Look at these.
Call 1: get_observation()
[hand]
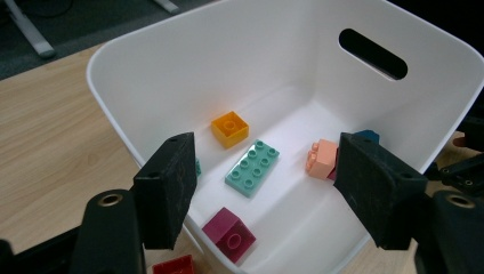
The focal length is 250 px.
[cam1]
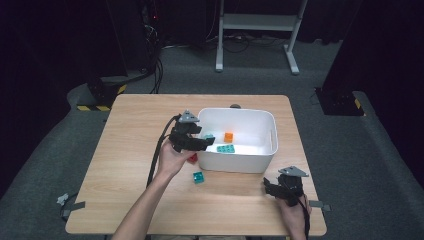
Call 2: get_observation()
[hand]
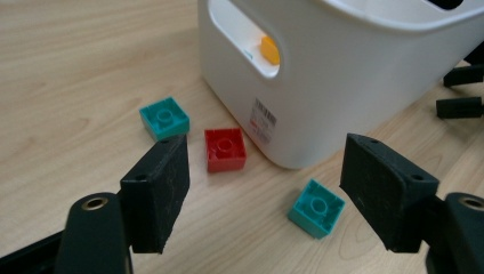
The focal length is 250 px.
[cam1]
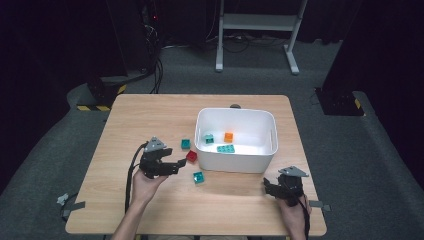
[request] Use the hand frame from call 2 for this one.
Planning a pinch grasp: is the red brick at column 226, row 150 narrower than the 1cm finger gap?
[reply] No
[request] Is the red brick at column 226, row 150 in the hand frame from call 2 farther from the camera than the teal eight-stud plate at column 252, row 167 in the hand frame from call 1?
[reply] No
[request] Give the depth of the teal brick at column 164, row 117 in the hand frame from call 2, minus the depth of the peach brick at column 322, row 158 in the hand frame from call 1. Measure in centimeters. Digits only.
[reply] -3.8
